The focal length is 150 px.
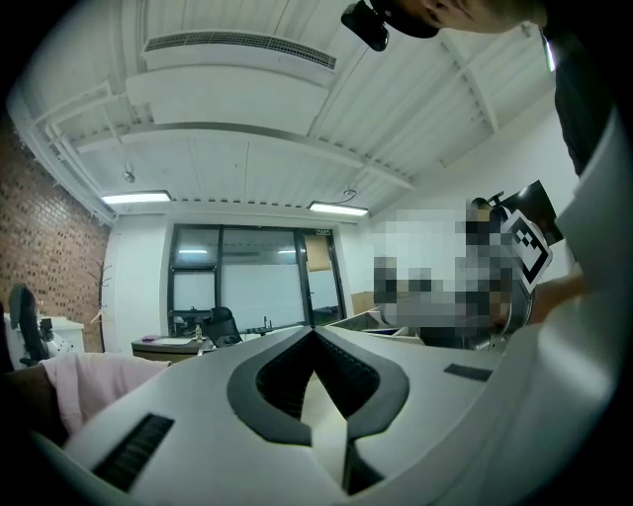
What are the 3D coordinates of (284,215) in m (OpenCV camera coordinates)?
(-0.691, -0.780, 3.280)

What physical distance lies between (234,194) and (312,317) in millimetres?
3033

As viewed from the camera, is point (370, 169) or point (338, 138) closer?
point (338, 138)

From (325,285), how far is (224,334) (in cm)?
256.8

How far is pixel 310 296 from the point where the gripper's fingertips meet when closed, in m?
3.380

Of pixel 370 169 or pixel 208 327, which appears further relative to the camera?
pixel 370 169

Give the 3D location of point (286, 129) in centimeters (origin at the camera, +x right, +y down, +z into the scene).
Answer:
(-28.3, -119.5, 122.7)

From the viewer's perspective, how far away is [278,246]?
3.408 metres

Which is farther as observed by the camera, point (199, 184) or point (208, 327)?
point (199, 184)

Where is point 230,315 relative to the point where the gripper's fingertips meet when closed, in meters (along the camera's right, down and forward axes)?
(-1.110, 0.808, 1.607)

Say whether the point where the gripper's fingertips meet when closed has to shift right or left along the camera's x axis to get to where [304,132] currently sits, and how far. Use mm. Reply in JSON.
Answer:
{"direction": "left", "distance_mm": 119}

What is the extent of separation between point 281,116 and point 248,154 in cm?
95.5

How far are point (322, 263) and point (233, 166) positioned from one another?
2847 millimetres

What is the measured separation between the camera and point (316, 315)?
3277 mm

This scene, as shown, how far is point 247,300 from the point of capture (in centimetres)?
272.8

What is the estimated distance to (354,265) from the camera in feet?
12.967

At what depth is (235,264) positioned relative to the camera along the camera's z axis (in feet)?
9.341

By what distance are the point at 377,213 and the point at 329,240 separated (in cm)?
156.1

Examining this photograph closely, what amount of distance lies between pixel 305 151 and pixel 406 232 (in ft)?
9.439

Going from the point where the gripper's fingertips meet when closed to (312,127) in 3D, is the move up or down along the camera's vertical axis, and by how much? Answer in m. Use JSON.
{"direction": "up", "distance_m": 1.611}

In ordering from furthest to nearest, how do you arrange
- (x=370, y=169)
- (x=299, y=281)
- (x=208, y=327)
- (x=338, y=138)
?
(x=299, y=281) → (x=370, y=169) → (x=338, y=138) → (x=208, y=327)

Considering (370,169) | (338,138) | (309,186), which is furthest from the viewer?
(309,186)

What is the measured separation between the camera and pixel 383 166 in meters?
2.432

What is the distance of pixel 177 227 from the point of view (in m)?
2.432

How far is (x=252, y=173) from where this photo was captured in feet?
7.085

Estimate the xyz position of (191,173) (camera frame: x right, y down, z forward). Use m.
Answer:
(-1.910, -1.193, 1.762)

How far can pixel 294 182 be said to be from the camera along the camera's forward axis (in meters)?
2.580
